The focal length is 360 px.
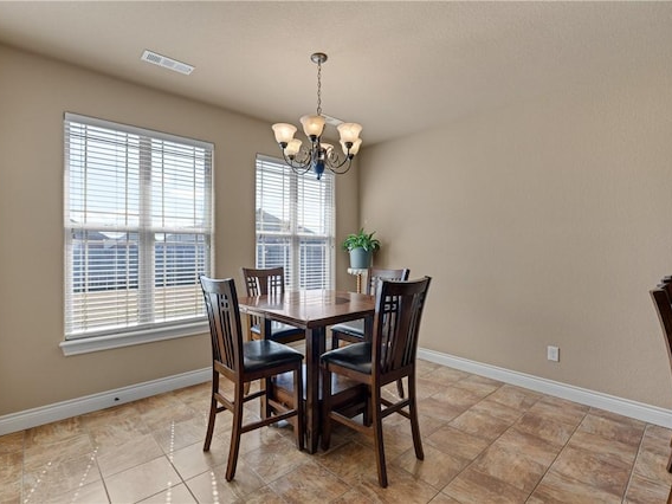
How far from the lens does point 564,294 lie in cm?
329

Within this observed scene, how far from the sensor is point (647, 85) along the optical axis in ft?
9.42

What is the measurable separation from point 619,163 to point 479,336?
1988mm

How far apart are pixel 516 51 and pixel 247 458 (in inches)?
131

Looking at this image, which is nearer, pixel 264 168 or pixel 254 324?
pixel 254 324

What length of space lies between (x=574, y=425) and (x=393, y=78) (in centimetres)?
309

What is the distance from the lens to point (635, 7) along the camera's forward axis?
2195 mm

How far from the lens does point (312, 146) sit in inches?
104

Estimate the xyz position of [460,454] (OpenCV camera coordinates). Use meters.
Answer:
(0.80, 1.30, 2.33)

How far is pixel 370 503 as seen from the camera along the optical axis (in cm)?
186

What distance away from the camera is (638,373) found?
2.92 meters

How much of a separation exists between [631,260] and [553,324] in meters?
0.81

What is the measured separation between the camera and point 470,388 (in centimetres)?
346

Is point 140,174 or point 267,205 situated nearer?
point 140,174

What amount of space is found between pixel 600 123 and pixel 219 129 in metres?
3.46

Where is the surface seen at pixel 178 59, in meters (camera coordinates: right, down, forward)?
(-1.21, -1.46, 2.70)

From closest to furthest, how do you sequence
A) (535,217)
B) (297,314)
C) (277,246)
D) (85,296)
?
(297,314) < (85,296) < (535,217) < (277,246)

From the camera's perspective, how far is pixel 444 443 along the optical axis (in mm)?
2471

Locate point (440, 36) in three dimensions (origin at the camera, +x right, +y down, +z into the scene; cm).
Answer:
(70, -145, 243)

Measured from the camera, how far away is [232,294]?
2004 mm

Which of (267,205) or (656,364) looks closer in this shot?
(656,364)

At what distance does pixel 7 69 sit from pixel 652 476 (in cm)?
492

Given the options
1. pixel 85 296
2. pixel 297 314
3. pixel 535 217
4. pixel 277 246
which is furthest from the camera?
pixel 277 246
